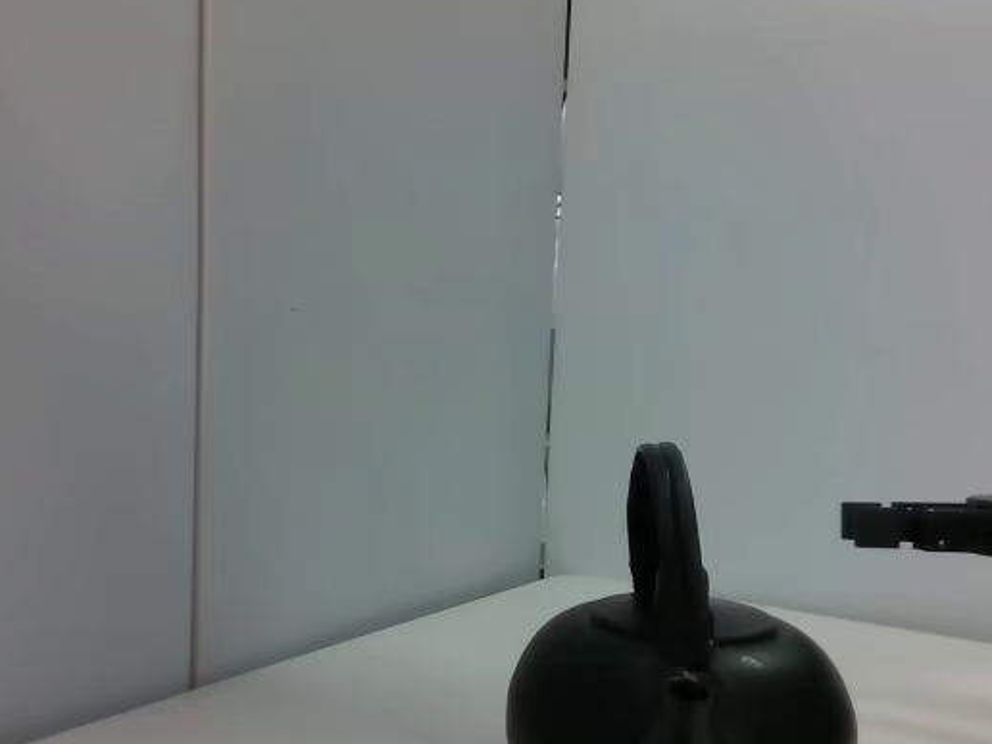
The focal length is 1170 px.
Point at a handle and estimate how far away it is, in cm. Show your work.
Position in the image: (664, 537)
Edge pixels: (651, 445), (681, 655)
Size in the image = sqrt((681 - 651)**2 + (655 - 445)**2) = 212 px
Actual size ~ 7.9 cm
Depth = focal length * actual size / size in the image = 1170 * 7.9 / 212 = 43.6 cm
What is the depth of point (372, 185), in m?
0.725
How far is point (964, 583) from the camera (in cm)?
79.5
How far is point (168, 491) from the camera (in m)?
0.617
